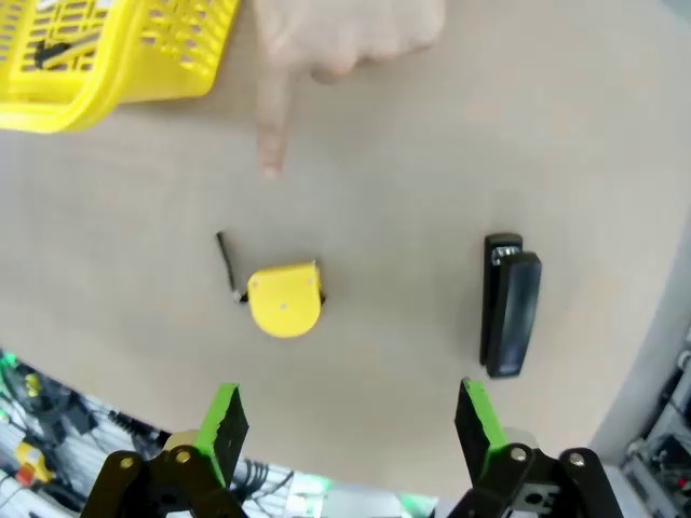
Tell me how far it is between the spot at pixel <193, 449> and the tape measure at <286, 301>.
A. 13.5 cm B. 8.1 cm C. 37.8 cm D. 22.6 cm
Answer: D
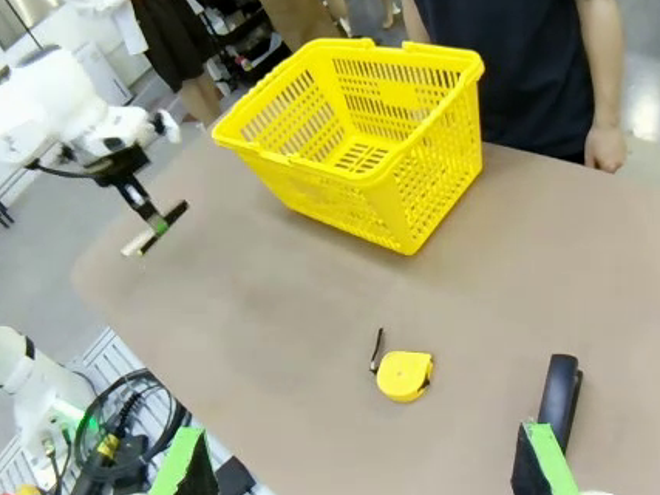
Tell me how far it is between the yellow tape measure at <404, 376> and the black stapler at <561, 396>.
A. 18.7 cm B. 8.9 cm
Answer: A
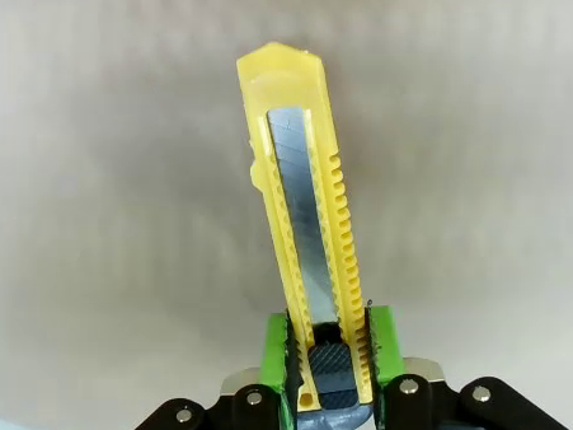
Tell me how far it is between the utility knife at <299, 208> and the spot at pixel <153, 354>.
A. 14.5 cm B. 3.8 cm C. 28.4 cm D. 7.4 cm
Answer: A
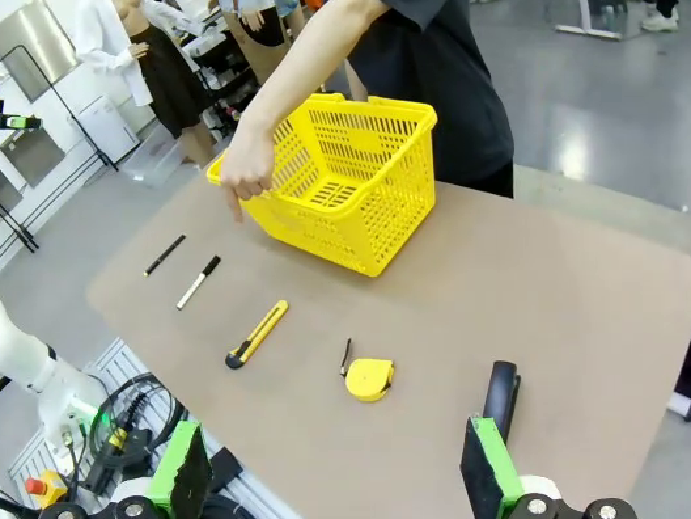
Tell me how far it is between the red emergency-stop button at <35, 486> and the spot at pixel <549, 97>.
A. 180.4 cm B. 286.2 cm C. 113.8 cm
Answer: B
